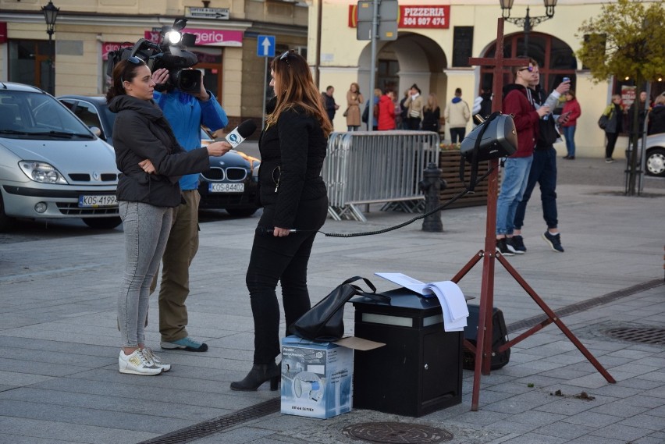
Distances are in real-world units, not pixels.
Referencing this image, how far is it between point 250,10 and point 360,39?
68.9 ft

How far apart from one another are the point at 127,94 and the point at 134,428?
196 cm

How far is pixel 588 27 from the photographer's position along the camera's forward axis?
23.5 m

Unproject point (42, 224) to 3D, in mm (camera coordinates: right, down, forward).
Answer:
(-3792, 31, 14086)

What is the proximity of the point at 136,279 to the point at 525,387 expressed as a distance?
2281 millimetres

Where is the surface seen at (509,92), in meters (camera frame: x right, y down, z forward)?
(1.83, -1.34, 11.13)

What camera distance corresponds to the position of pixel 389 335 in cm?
543

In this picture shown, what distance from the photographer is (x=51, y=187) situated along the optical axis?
12422 millimetres

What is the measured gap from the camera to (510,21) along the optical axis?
108ft

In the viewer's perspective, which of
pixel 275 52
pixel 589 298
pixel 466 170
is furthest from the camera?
pixel 275 52

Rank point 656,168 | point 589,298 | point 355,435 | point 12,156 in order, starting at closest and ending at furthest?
point 355,435 → point 589,298 → point 12,156 → point 656,168

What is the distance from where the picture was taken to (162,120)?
6.09 m

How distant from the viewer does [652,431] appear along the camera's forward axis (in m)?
5.20

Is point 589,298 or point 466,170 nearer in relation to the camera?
point 589,298

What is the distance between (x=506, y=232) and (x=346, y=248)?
69.1 inches

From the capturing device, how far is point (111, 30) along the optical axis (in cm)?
3909

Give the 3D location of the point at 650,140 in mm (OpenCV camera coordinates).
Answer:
(7618, -1944, 25797)

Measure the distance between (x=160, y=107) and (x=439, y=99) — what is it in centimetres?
3628

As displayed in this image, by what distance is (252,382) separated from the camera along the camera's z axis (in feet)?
19.1

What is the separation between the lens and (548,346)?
23.4 feet

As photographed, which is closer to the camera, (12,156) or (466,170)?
(12,156)

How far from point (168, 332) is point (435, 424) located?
2.10 metres

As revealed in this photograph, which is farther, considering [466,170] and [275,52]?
[275,52]
